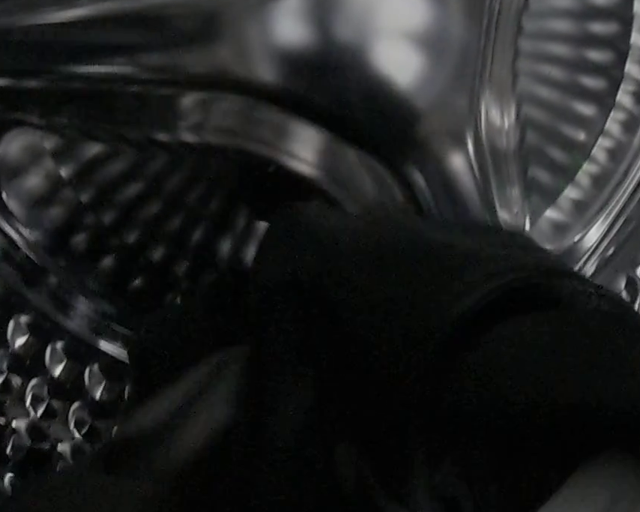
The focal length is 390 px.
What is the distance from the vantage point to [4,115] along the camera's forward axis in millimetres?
157

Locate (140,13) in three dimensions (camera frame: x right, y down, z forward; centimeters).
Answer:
(-7.6, -9.4, 13.0)

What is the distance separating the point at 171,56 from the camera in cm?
14.3

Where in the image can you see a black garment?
(401, 412)

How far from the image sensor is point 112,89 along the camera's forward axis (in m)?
0.15

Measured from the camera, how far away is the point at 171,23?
0.437 ft

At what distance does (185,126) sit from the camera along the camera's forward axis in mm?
164

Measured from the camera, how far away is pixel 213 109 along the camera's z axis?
0.16 meters

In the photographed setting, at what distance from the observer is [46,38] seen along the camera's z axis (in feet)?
0.44

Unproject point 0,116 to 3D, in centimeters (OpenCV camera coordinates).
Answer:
(-16.5, -6.0, 15.7)

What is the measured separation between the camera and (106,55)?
14.2 cm
